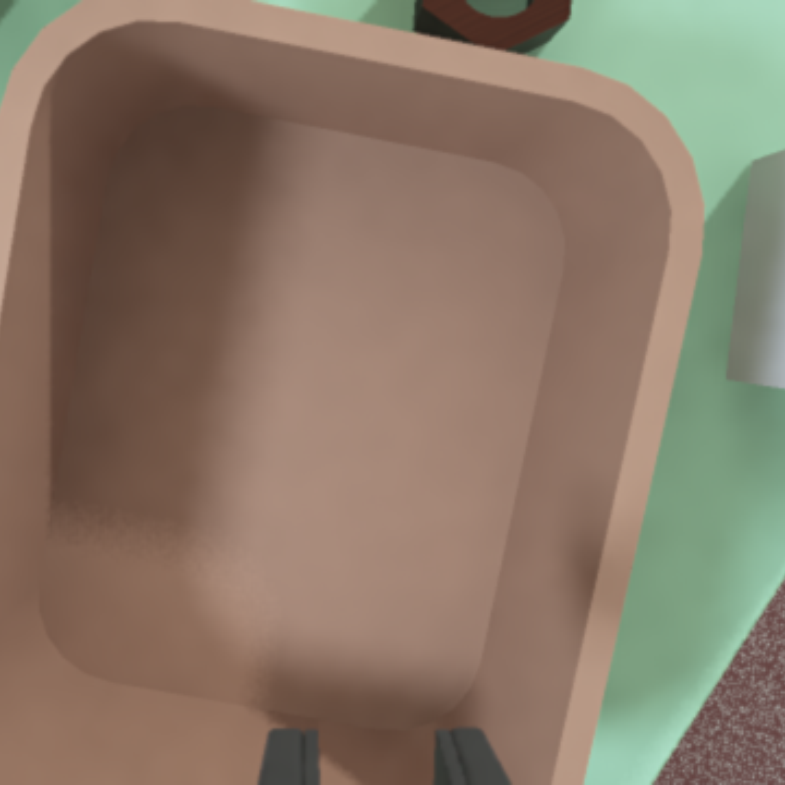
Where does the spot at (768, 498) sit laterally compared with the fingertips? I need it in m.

right 0.128 m

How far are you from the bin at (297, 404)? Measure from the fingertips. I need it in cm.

13.5 cm

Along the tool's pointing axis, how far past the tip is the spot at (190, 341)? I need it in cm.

13.2 cm

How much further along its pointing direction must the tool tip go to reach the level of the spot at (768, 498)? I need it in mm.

131 mm

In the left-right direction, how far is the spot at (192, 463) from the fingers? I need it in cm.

left 4.1 cm

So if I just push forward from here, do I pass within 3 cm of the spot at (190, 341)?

nope

